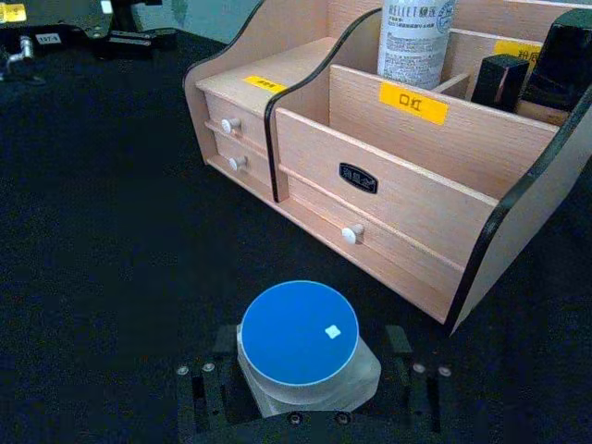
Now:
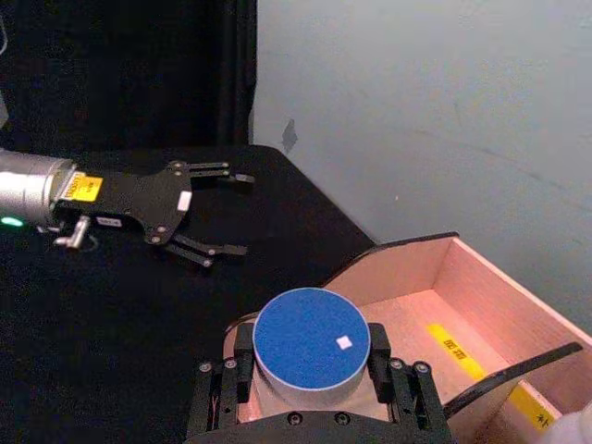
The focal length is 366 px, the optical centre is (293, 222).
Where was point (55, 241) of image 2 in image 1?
[10, 60]
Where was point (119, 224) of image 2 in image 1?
[58, 39]
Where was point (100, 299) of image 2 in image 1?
[65, 148]
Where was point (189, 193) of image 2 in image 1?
[108, 1]
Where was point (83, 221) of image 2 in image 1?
[25, 39]
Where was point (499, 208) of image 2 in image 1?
out of view
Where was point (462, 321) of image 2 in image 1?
hidden
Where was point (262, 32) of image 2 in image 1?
out of view
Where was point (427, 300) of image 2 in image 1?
[325, 41]
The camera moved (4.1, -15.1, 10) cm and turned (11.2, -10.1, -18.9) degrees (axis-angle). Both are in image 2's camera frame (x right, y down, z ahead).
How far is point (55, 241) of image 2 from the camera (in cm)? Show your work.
Match in image 1: (10, 60)
Lens distortion: small
With the camera's turn undone = (10, 60) rotated by (-11.2, 10.1, 18.9) degrees = (161, 91)
Disparity in y = 91 - 241 = -150 px
Pixels from centre = 91 - 222 = -131 px
Depth = (focal length * move down - pixels from centre * move ahead) / disparity = (366 * (-15.1) - (-131) * 10) / (-150) = (-5526.6 - (-1310)) / (-150) = -4216.6 / (-150) = 28.1 cm
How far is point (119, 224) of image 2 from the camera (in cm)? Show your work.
Match in image 1: (58, 39)
Lens distortion: small
With the camera's turn undone = (58, 39) rotated by (-11.2, 10.1, 18.9) degrees = (203, 85)
Disparity in y = 85 - 224 = -139 px
Pixels from centre = 85 - 222 = -137 px
Depth = (focal length * move down - pixels from centre * move ahead) / disparity = (366 * (-15.1) - (-137) * 10) / (-139) = (-5526.6 - (-1370)) / (-139) = -4156.6 / (-139) = 29.9 cm
